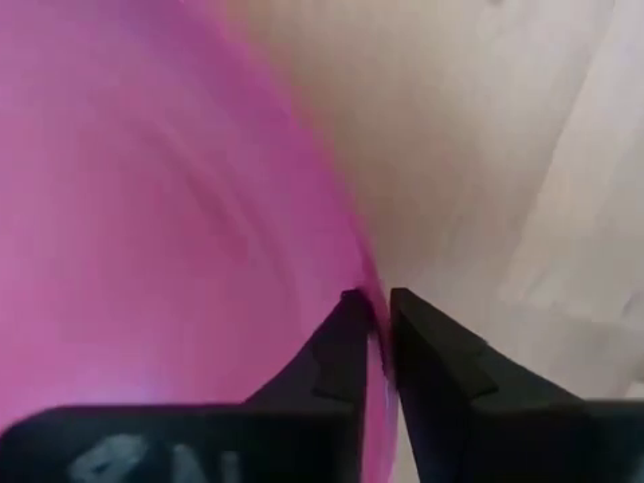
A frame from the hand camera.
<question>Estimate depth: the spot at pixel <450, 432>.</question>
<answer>6.5 cm</answer>
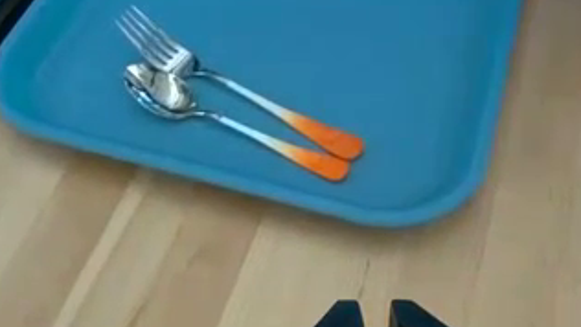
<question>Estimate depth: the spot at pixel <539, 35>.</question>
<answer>46.6 cm</answer>
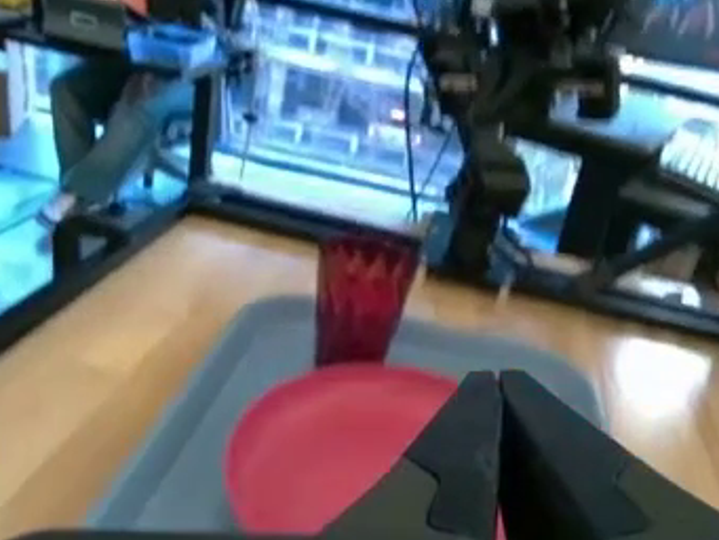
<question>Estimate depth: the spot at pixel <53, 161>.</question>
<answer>332.2 cm</answer>
